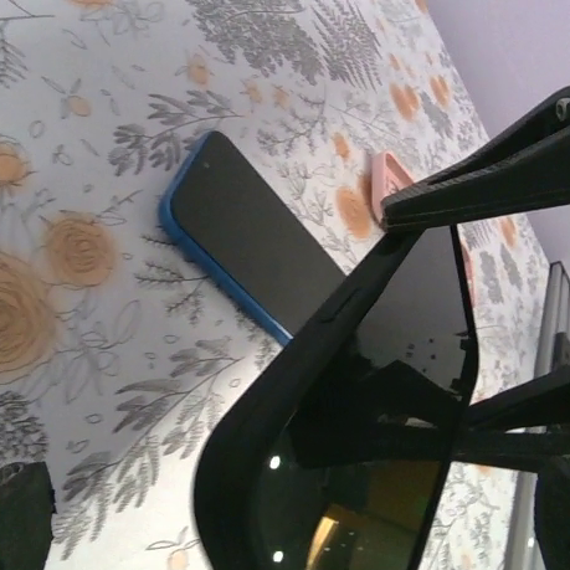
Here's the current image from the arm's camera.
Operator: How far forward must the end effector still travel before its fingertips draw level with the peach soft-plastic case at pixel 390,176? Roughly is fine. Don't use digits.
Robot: thirty-seven centimetres
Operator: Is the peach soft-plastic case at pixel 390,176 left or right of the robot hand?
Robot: right
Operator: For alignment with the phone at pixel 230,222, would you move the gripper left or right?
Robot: left
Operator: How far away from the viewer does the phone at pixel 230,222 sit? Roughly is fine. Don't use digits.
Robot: twenty-five centimetres
